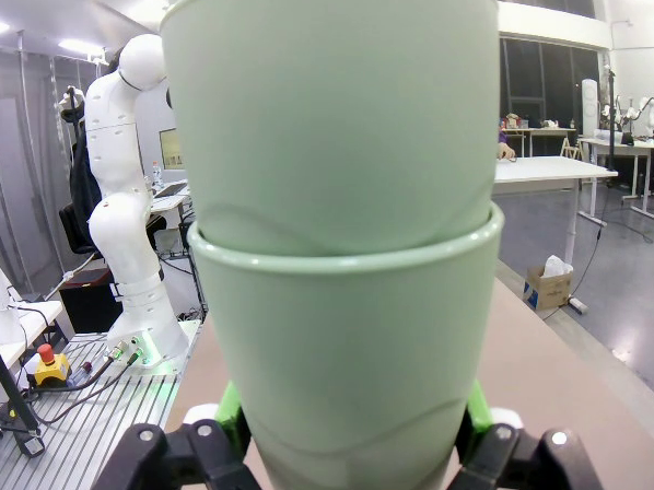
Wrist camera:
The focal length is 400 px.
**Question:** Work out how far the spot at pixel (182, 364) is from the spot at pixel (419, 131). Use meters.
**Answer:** Approx. 0.891 meters.

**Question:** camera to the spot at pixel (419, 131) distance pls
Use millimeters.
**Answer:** Approx. 62 millimeters.

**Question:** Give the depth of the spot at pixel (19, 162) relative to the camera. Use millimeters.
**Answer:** Approx. 3017 millimeters.

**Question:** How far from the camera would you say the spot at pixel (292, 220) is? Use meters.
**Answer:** Approx. 0.067 meters.

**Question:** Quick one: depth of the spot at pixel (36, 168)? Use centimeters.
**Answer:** Approx. 331.1 centimeters.

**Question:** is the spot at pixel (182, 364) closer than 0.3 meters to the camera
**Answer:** No.

